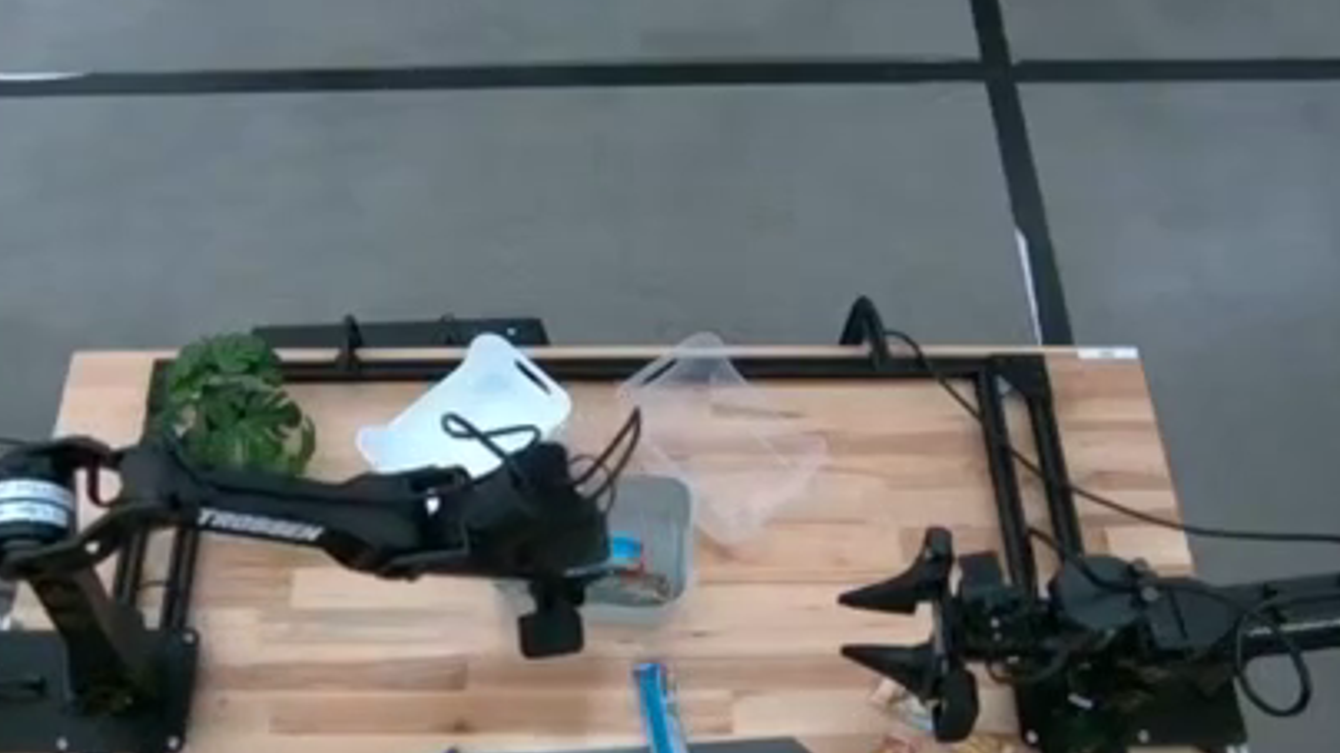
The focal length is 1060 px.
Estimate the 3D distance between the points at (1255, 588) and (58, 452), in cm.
91.5
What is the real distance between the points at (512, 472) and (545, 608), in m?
0.173
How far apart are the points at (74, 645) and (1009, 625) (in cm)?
74.2
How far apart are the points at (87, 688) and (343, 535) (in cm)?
31.1
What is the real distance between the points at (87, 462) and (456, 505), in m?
0.262
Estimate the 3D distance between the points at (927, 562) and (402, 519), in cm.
44.5
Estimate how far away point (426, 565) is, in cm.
80.9
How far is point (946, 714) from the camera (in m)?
0.817
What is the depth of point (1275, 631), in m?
0.855
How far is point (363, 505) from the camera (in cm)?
78.2
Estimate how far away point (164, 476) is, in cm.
69.1
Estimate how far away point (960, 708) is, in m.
0.811
